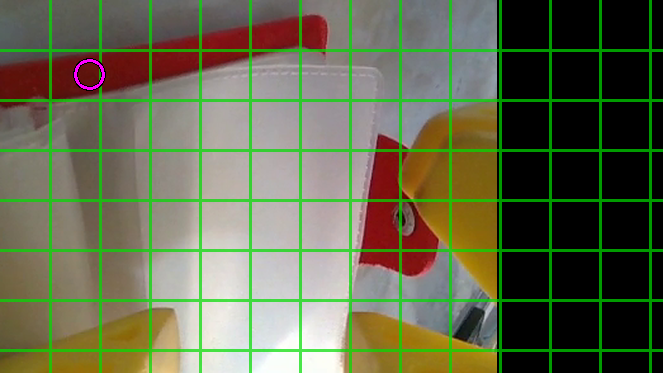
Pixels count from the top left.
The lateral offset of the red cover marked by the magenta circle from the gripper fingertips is 2.8 centimetres to the left.
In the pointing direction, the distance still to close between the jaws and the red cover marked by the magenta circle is 0.9 centimetres.
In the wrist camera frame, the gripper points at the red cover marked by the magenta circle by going up.
